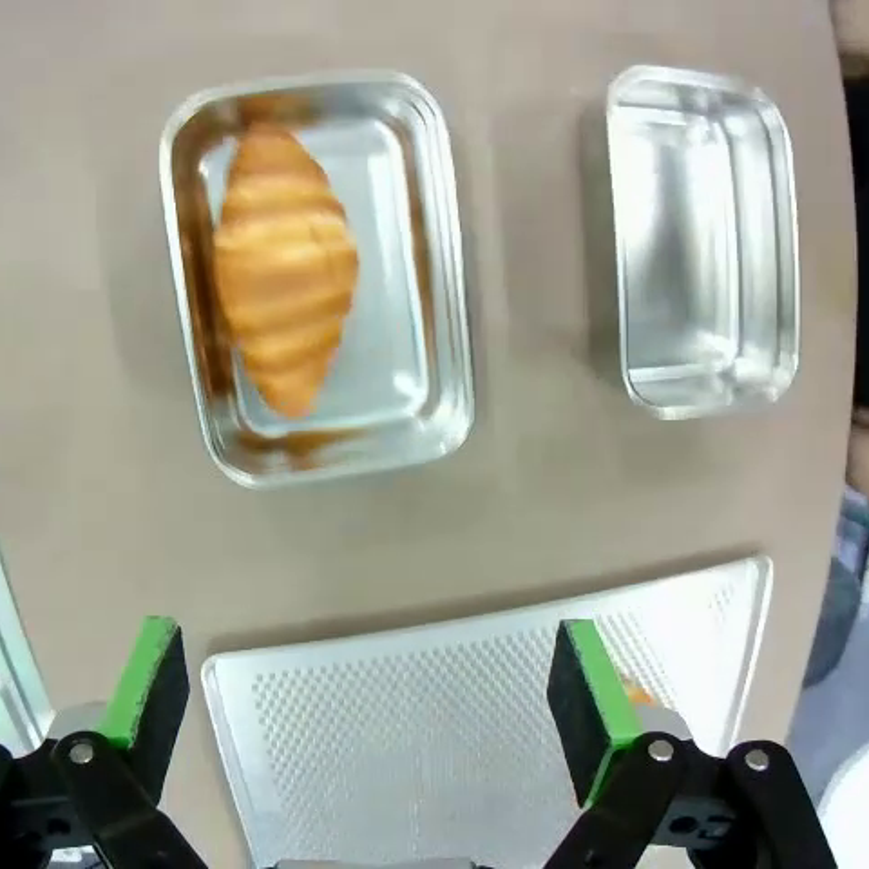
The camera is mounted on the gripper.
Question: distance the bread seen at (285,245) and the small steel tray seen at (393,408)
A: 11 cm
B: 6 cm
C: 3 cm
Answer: A

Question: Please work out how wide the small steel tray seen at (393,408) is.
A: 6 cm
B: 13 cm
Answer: B

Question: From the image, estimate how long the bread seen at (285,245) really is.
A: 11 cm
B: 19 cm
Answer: A

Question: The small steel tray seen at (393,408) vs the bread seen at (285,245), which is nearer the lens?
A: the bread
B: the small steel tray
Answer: A

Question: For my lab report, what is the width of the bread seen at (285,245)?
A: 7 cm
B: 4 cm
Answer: A

